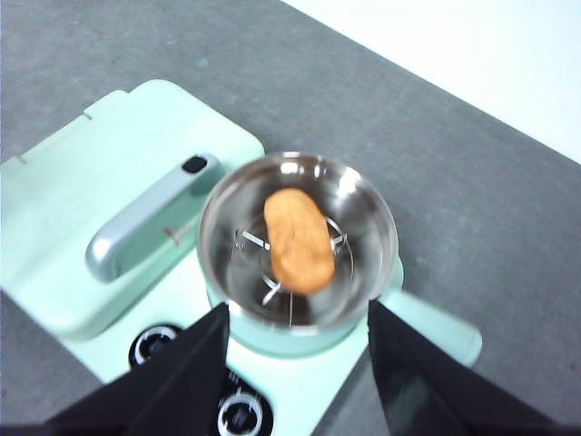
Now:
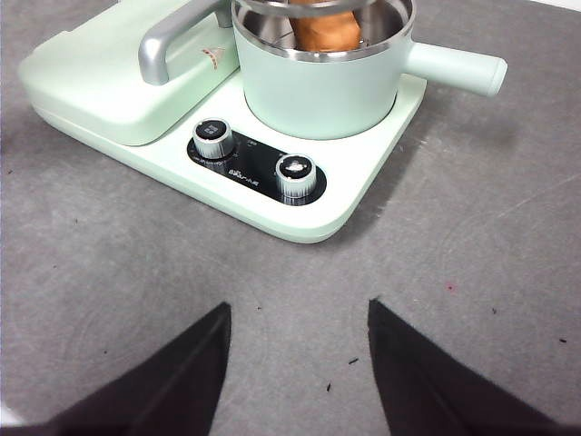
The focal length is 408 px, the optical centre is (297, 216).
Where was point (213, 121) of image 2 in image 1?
[160, 335]
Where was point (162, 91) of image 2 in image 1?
[106, 292]
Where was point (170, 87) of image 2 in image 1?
[116, 287]
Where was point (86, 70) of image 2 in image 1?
[27, 239]
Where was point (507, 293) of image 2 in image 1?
out of view
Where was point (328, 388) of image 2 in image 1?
out of view
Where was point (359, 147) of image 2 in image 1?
[316, 376]
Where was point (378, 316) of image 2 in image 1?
on the gripper
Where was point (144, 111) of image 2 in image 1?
[84, 317]
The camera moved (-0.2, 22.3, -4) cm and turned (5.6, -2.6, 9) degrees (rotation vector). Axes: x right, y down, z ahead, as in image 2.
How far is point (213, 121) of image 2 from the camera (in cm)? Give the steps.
Same point in image 1: (160, 335)
Lens distortion: small
With the camera's turn undone = (160, 335) rotated by (-5.6, 2.6, -9) degrees = (199, 397)
Disparity in y = 397 - 121 = 276 px
Pixels from centre = 397 - 216 = 181 px
Depth = (focal length × move down - pixels from centre × move ahead) / disparity = (408 × 22.3 - 181 × (-4)) / 276 = (9098.4 - (-724)) / 276 = 9822.4 / 276 = 35.6 cm
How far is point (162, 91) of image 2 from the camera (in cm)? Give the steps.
Same point in image 1: (106, 292)
Lens distortion: small
With the camera's turn undone = (106, 292) rotated by (-5.6, 2.6, -9) degrees = (141, 360)
Disparity in y = 360 - 91 = 269 px
Pixels from centre = 360 - 216 = 144 px
Depth = (focal length × move down - pixels from centre × move ahead) / disparity = (408 × 22.3 - 144 × (-4)) / 269 = (9098.4 - (-576)) / 269 = 9674.4 / 269 = 36.0 cm
